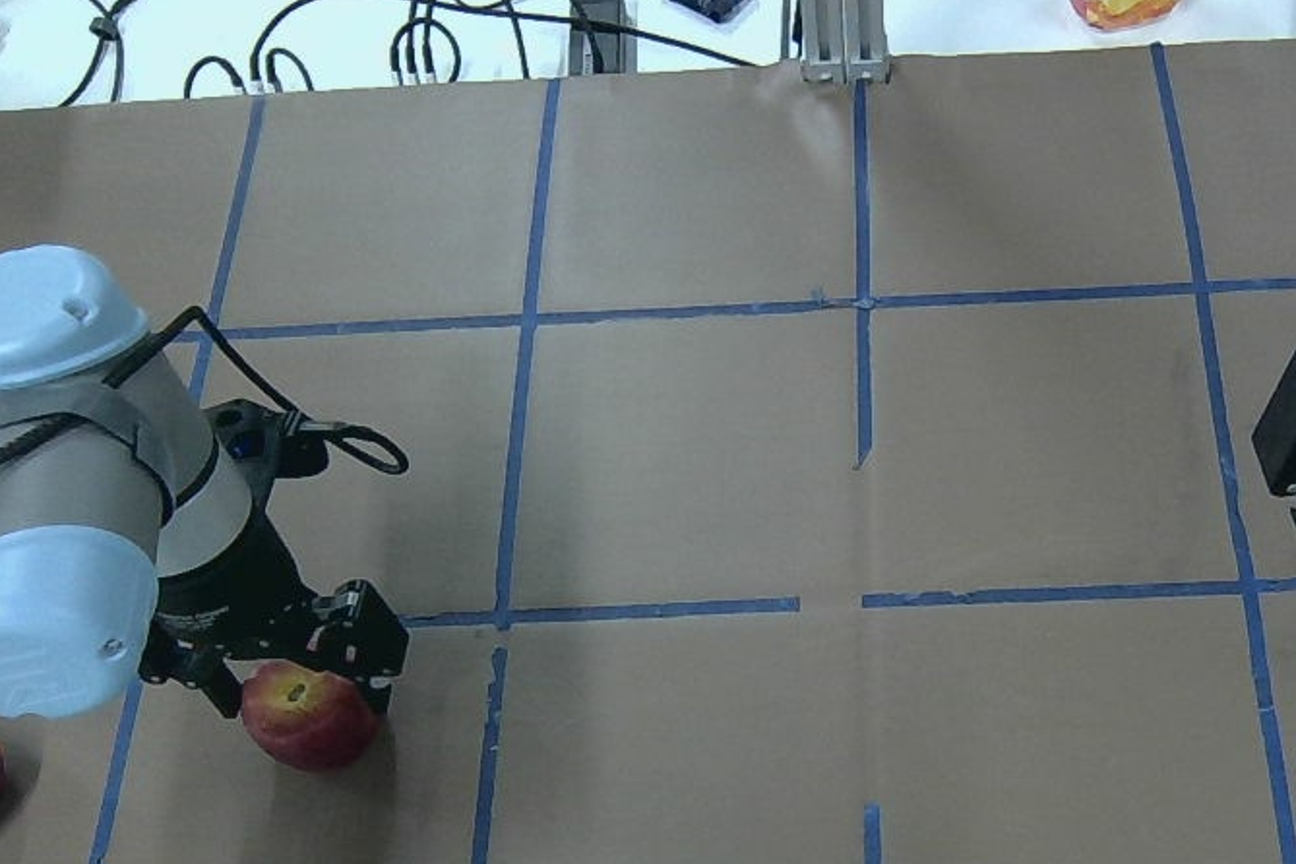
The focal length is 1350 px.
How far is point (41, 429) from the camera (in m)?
0.54
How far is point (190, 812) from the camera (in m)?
0.85
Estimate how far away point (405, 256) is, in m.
1.03
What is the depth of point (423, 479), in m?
0.94
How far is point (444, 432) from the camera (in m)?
0.96
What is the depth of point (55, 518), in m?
0.52
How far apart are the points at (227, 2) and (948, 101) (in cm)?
71.4
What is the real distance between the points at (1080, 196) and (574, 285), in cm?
38.1
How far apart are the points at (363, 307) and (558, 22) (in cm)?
37.3
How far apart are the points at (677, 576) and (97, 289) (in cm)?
40.9
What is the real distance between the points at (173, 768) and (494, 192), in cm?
48.8
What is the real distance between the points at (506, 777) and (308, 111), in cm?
60.8
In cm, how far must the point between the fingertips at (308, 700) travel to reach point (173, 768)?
12.5
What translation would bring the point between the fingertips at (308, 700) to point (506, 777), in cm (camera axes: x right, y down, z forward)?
11.2, 5.0, 3.0
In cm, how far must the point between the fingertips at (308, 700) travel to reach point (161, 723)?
13.1
